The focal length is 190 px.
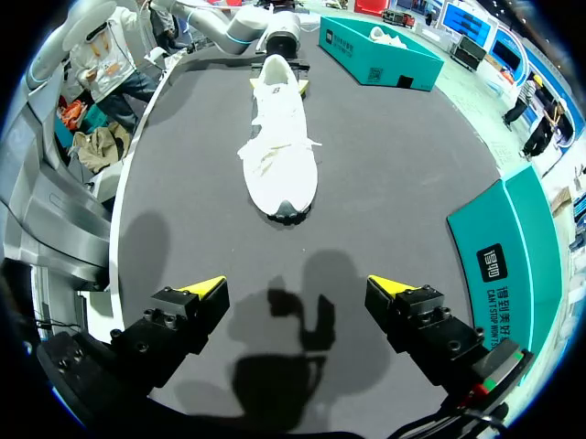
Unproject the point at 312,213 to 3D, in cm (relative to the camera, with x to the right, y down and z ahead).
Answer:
(2.3, 0.4, 28.0)

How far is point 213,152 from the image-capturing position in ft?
1.08

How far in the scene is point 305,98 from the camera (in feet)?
1.29

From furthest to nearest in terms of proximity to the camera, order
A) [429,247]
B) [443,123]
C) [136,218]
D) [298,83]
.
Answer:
[443,123] → [298,83] → [136,218] → [429,247]

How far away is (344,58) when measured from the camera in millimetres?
443

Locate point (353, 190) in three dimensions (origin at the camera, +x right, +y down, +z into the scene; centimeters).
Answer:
(8.9, -3.1, 29.5)

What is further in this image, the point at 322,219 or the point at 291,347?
the point at 322,219

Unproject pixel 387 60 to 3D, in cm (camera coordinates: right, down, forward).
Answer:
(23.7, -39.3, 35.3)

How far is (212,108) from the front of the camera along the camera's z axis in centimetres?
38.9

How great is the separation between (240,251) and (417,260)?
26.3cm

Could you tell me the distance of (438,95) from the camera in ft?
1.49

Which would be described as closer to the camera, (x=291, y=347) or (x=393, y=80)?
(x=291, y=347)

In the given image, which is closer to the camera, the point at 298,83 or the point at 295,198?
the point at 295,198

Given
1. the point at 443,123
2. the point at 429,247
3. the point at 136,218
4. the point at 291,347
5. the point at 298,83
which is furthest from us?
the point at 443,123

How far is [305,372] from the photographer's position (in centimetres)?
18.9

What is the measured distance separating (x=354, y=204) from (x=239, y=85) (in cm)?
43.3

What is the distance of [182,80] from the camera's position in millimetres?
482

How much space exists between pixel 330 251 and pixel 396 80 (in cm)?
52.2

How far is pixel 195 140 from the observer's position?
0.35 m

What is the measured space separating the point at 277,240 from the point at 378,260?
145 mm

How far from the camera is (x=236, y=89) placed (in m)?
0.42

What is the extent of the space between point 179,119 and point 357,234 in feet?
1.57

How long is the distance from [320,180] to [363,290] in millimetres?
177
